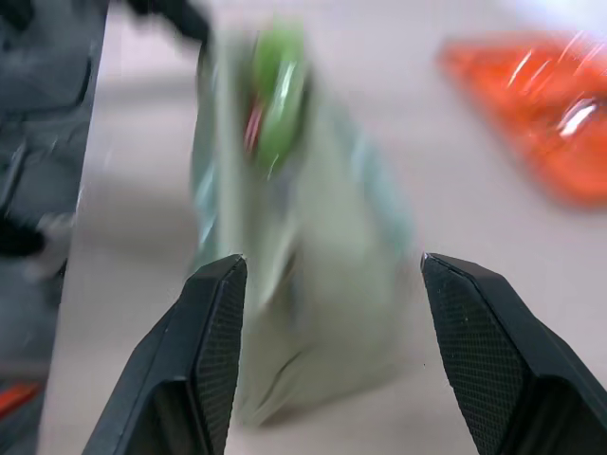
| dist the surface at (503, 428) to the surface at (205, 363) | 5.3 cm |
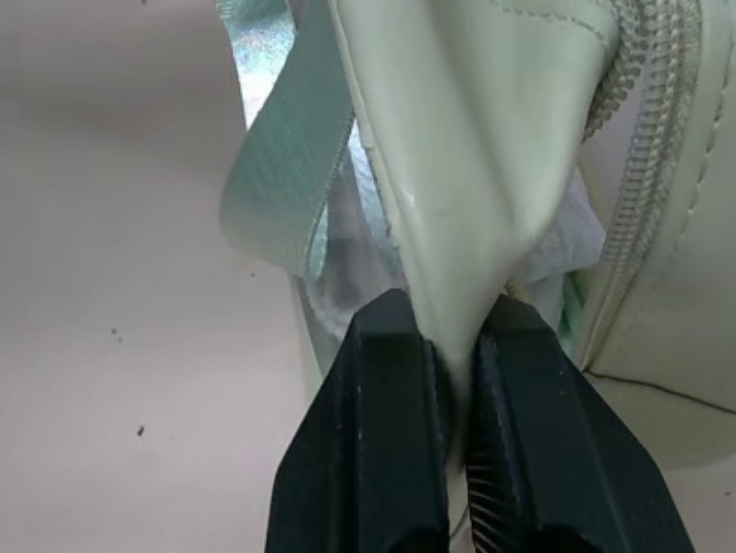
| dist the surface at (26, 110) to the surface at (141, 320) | 10.4 cm |
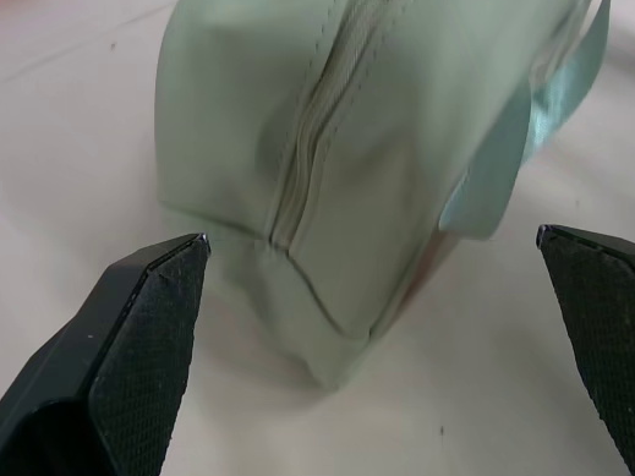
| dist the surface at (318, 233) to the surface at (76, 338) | 7.7 cm |
